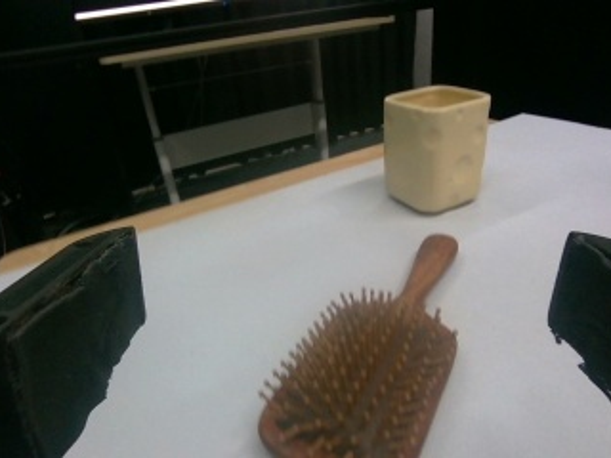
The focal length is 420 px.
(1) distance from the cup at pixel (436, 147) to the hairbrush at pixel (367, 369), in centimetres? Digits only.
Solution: 24.3
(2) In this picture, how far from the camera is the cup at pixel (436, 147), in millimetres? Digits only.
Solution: 388
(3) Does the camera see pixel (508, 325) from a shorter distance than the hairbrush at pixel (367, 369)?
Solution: No
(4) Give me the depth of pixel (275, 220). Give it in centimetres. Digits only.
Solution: 45.8
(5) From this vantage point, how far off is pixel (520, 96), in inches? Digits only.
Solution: 39.4
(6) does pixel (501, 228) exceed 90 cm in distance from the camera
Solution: No
